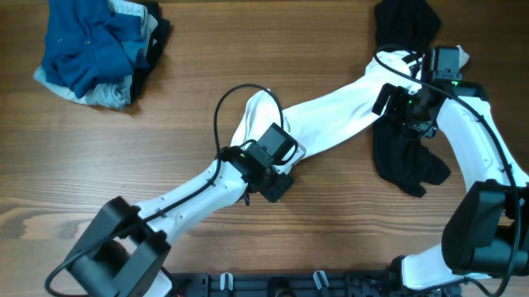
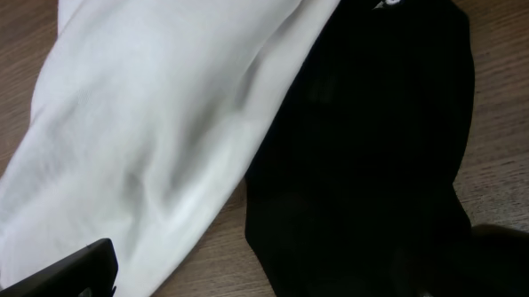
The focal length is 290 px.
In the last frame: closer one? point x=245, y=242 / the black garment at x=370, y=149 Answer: The black garment at x=370, y=149
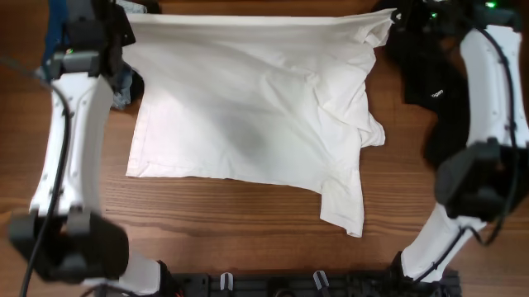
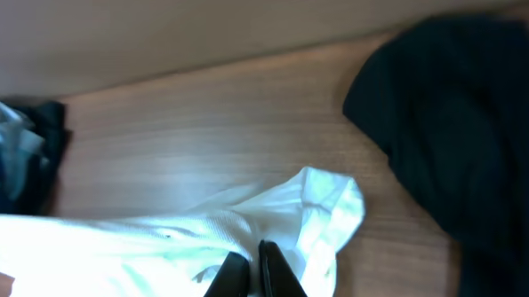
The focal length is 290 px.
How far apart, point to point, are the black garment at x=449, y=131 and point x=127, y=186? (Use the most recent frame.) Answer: About 0.441 m
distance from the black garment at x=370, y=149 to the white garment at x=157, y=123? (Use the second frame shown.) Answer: About 0.126 m
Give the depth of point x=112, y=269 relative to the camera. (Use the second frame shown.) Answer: About 0.091 m
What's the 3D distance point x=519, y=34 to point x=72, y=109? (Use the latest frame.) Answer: About 0.688 m
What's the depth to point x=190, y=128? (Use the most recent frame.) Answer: About 0.433 m
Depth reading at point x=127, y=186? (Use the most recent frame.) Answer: About 0.458 m
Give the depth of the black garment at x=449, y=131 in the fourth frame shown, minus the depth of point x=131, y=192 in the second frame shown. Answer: 0.070 m
